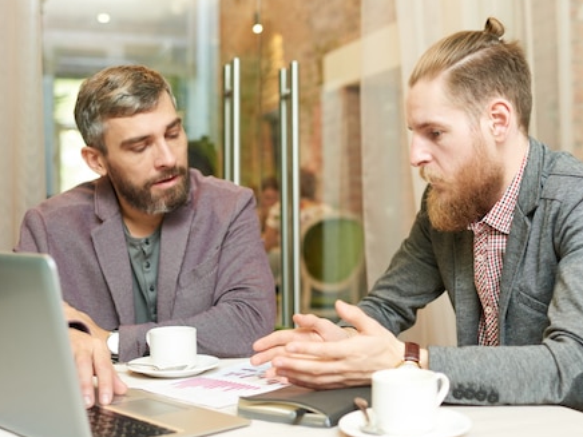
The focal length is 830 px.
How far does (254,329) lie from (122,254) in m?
0.41

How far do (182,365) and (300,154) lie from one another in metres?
1.97

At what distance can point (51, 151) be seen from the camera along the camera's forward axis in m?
3.11

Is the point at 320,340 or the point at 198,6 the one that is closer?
the point at 320,340

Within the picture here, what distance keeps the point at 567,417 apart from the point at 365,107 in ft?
6.18

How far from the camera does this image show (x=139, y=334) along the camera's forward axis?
5.54 ft

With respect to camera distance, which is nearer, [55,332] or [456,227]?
[55,332]

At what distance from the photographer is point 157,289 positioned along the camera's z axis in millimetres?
2052

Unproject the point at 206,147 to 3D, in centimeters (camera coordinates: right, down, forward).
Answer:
(-36, -30, 355)

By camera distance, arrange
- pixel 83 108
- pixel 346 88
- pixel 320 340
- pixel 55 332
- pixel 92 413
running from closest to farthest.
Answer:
pixel 55 332 < pixel 92 413 < pixel 320 340 < pixel 83 108 < pixel 346 88

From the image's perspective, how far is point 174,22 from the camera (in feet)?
11.8

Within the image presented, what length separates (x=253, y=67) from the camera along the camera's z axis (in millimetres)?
3550

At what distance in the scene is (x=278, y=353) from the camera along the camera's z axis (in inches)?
53.1

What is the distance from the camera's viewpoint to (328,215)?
128 inches

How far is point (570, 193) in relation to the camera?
4.65 feet

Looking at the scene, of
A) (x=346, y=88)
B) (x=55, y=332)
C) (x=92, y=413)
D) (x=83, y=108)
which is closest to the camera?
(x=55, y=332)

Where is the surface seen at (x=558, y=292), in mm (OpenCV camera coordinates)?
(423, 117, 1296)

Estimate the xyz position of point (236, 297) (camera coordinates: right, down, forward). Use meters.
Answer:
(-0.13, 0.18, 1.91)

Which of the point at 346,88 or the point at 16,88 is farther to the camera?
the point at 346,88

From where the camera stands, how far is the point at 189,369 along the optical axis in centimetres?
141

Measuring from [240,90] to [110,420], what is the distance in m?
2.47

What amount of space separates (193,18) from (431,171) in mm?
2268

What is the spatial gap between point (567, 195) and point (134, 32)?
2.50 metres
